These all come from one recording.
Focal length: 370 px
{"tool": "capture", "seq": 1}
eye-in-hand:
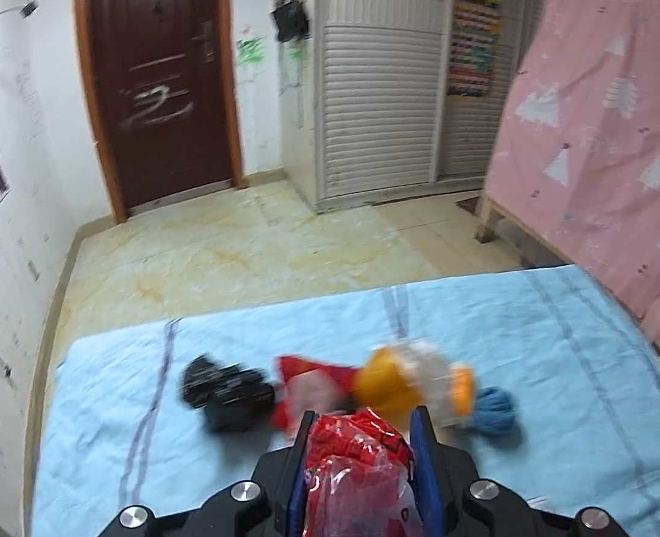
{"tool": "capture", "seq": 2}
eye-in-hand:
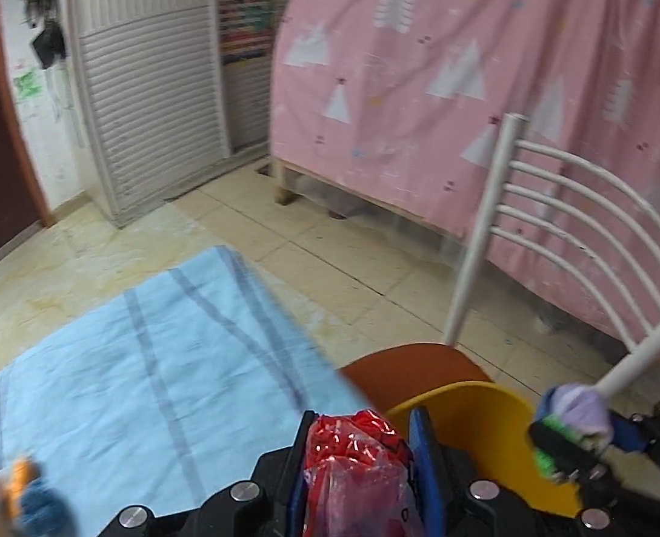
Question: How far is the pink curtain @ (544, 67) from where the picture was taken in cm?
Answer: 85.2

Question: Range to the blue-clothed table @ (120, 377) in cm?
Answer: 23.9

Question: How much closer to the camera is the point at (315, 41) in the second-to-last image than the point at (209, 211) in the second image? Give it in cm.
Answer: 30.7

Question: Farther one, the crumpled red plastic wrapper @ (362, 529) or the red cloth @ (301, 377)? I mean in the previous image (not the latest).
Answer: red cloth

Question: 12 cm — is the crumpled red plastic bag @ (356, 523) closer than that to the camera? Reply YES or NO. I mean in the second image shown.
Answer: YES

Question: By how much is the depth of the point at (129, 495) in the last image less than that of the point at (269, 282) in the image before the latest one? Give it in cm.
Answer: 142.8

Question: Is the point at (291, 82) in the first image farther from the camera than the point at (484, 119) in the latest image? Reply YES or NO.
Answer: YES

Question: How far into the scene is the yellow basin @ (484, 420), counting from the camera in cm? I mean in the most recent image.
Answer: 38.5

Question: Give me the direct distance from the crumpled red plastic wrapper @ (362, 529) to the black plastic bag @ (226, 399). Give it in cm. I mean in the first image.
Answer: 16.3

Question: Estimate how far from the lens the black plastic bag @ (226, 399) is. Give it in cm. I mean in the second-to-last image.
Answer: 21.5

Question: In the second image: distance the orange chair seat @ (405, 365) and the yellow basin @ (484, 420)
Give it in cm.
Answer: 25.6

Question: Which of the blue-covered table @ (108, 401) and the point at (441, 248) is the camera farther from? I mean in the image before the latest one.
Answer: point at (441, 248)

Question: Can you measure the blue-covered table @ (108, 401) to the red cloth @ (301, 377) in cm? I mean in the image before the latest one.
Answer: 19.4

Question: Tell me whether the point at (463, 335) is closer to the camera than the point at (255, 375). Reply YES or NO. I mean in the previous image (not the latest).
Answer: NO

